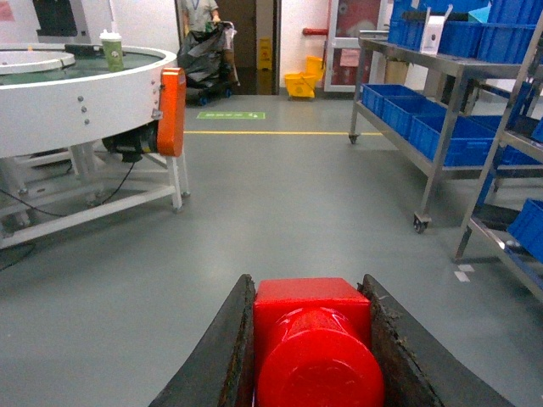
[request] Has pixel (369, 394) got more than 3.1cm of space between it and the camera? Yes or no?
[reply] Yes.
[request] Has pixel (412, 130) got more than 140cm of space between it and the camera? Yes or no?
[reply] Yes.
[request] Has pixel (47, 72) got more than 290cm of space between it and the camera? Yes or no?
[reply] No.
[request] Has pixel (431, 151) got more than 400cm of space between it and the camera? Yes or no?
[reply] No.
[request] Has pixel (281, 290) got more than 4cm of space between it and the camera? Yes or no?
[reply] Yes.
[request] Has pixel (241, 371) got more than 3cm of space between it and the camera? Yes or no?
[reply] Yes.
